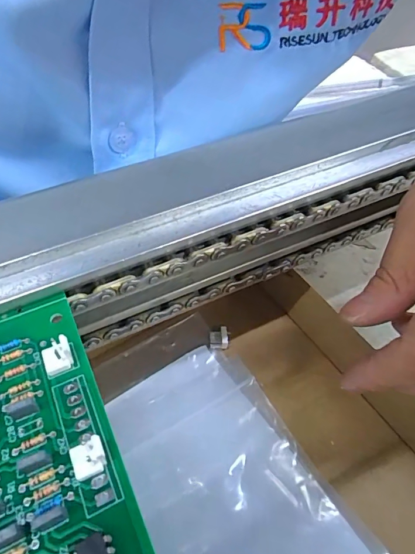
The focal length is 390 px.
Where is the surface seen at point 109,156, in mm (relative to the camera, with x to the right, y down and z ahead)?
(-44, -54, 169)

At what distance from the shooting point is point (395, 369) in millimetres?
138

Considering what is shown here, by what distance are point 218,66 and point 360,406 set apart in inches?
7.32

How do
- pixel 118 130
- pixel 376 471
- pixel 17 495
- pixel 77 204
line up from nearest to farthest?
pixel 17 495 → pixel 77 204 → pixel 118 130 → pixel 376 471

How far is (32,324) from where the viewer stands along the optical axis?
0.412 feet

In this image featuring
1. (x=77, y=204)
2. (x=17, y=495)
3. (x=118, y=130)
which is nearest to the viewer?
(x=17, y=495)

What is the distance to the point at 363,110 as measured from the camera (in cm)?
19.3

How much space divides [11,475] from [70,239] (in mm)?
72

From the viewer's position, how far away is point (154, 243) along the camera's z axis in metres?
0.141

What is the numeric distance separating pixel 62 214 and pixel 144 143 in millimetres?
56

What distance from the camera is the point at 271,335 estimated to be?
0.772 ft

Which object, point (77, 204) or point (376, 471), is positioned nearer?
point (77, 204)

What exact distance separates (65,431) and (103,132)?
11.7 cm

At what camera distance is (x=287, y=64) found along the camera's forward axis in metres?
0.168

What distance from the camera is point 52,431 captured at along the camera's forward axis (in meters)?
0.106

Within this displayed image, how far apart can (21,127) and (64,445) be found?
0.133m

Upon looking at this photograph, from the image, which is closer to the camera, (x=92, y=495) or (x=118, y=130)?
(x=92, y=495)

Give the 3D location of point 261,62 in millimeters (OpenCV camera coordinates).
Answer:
(23, -93, 167)

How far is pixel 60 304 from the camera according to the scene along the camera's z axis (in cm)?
13.0

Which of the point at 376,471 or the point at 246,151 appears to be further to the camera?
the point at 376,471

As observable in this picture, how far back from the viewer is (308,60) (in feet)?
0.554

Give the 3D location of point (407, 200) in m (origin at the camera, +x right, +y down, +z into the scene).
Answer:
(0.079, -0.030, 0.156)

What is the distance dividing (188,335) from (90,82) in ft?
0.472
